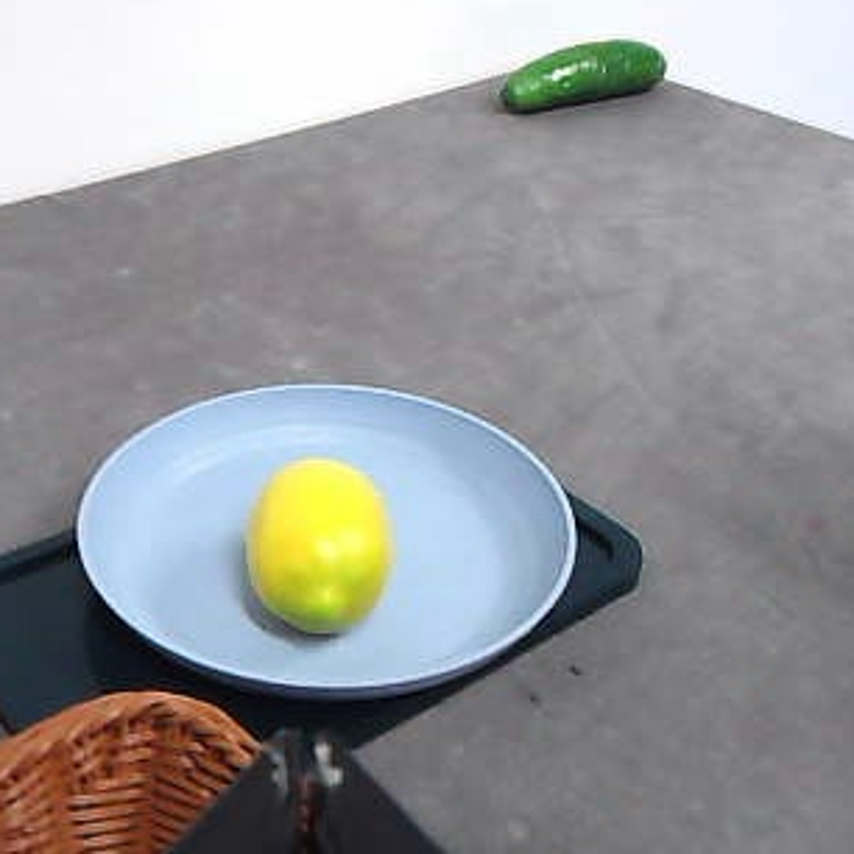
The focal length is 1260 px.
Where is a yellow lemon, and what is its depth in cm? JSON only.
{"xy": [319, 545], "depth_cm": 46.3}
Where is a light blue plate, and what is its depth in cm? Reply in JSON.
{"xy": [495, 492], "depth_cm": 56.1}
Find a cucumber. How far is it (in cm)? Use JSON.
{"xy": [584, 76], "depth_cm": 103.2}
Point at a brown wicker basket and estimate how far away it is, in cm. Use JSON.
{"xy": [20, 827], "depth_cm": 36.8}
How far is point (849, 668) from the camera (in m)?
0.497
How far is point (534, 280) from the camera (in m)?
0.779
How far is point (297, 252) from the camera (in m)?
0.797
